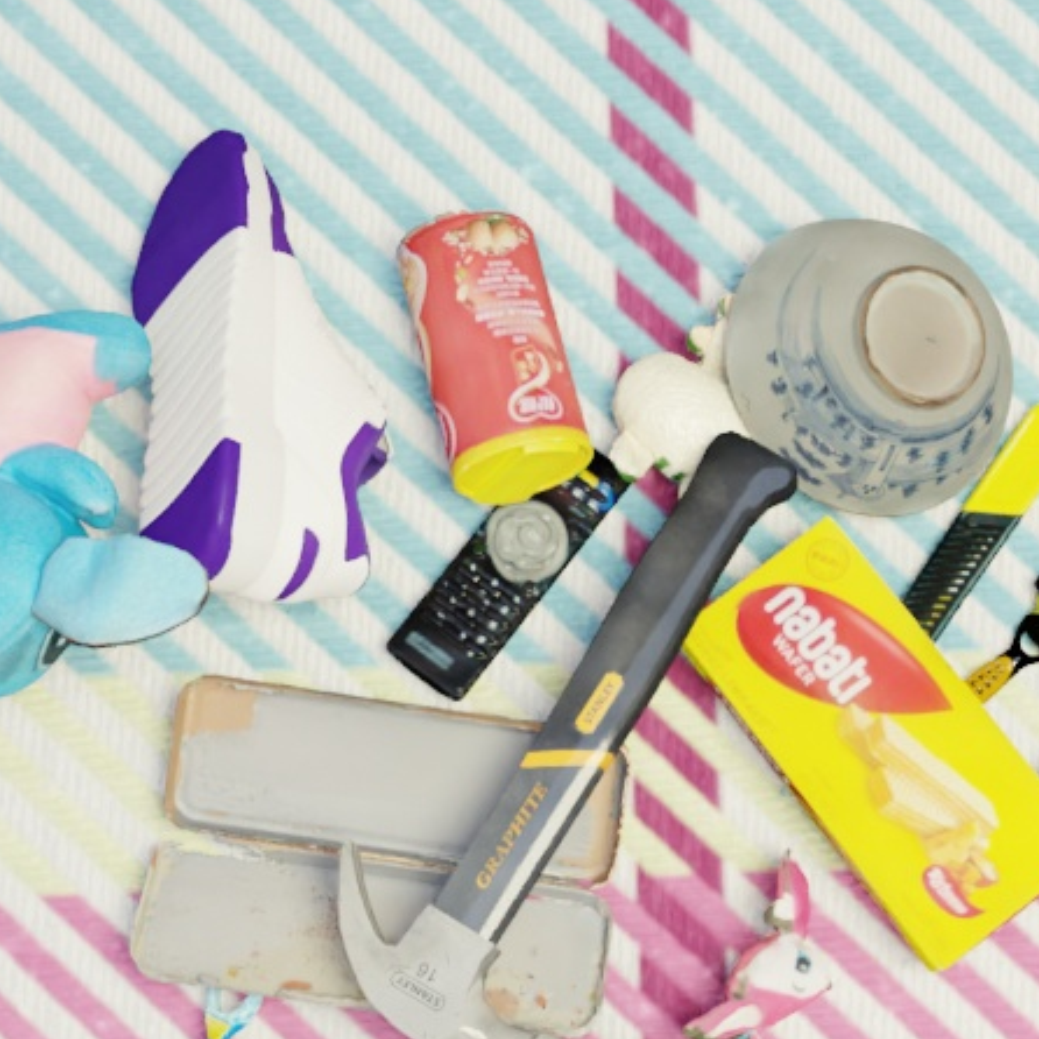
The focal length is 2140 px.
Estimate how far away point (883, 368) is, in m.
0.972
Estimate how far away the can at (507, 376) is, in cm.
99.9
